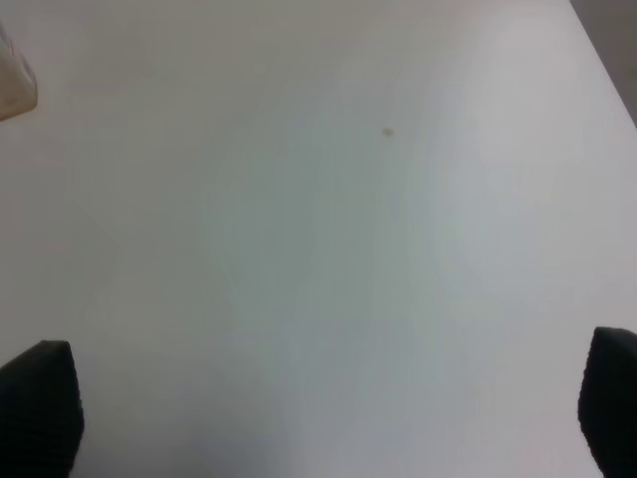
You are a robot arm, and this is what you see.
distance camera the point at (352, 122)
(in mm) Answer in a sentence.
The point at (352, 122) is at a depth of 459mm.
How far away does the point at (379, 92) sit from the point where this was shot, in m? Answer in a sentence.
The z-distance from the camera to the point at (379, 92) is 0.476m.
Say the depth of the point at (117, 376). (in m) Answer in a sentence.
In this image, the depth of the point at (117, 376) is roughly 0.357m.
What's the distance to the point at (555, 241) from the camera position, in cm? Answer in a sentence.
Along the camera's viewing axis, the point at (555, 241) is 39.7cm out.
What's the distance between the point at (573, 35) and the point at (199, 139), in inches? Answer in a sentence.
The estimated distance from the point at (199, 139) to the point at (573, 35) is 12.6in.
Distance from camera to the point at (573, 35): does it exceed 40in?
no
